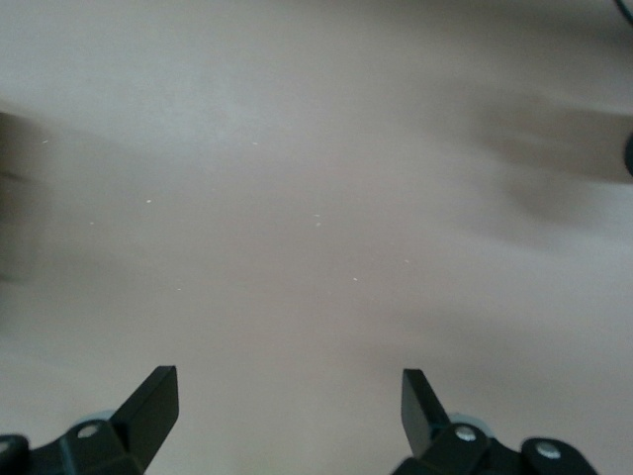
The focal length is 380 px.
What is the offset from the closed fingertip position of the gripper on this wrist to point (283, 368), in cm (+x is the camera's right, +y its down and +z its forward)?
(-4.8, 15.3, 46.3)

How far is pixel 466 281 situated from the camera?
58.8cm

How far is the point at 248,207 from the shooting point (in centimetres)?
59.6

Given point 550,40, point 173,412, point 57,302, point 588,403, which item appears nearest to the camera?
point 173,412

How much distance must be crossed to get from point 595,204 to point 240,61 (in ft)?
1.865

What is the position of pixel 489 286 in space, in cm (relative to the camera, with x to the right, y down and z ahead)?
(26.2, 7.3, 58.7)

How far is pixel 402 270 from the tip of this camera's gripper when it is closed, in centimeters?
45.1

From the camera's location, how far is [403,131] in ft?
1.857

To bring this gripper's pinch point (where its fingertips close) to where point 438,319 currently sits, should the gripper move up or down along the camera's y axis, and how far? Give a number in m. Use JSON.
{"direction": "down", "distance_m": 0.066}

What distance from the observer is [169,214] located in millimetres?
606

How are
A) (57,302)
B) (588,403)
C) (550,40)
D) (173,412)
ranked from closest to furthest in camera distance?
(173,412)
(550,40)
(588,403)
(57,302)

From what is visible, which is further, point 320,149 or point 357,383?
point 357,383

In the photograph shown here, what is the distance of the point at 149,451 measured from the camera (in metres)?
0.123

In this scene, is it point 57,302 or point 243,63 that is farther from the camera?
point 57,302

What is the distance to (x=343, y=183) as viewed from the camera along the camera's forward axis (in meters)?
0.581

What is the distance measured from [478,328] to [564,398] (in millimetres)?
180

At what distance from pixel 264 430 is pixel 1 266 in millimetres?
522

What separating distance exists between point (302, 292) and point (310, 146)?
0.226 meters

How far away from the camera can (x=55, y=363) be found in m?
0.654

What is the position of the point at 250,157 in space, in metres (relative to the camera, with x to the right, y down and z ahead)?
(-0.105, -0.124, 0.586)

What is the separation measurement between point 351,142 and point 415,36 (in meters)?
0.176

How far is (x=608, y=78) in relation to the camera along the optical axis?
53.9cm

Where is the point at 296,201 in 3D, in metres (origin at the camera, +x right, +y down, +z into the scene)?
(-0.035, -0.058, 0.590)

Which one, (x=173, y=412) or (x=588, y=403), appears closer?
(x=173, y=412)

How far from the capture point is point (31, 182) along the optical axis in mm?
615

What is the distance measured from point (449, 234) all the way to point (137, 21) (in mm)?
571

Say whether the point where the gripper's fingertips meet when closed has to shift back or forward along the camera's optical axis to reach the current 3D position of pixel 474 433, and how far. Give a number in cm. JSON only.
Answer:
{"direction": "back", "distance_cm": 6.1}
